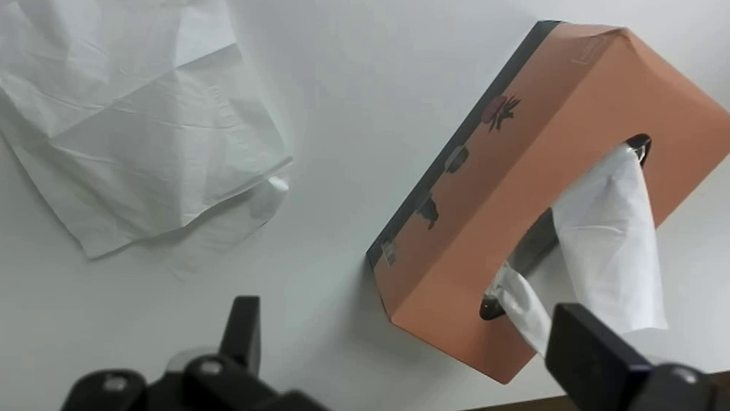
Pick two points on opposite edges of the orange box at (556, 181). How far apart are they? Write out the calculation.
Physical span ~ 23.3 cm
Endpoints: (426, 340), (660, 56)
Apparent span = sqrt((660 - 426)**2 + (340 - 56)**2) = 368 px
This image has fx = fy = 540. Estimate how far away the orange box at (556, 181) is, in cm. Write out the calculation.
Distance = focal length * physical span / apparent span = 540 * 23.3 / 368 = 34.2 cm
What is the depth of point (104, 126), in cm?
42.4
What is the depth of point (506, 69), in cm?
43.5
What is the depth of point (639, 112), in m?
0.334
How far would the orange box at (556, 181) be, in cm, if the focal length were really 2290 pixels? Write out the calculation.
Distance = focal length * physical span / apparent span = 2290 * 23.3 / 368 = 145.0 cm
